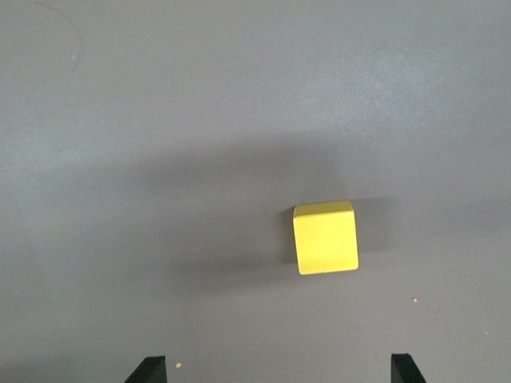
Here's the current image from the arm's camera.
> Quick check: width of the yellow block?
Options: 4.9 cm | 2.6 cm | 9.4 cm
4.9 cm
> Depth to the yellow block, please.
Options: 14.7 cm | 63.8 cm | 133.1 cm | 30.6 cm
30.6 cm
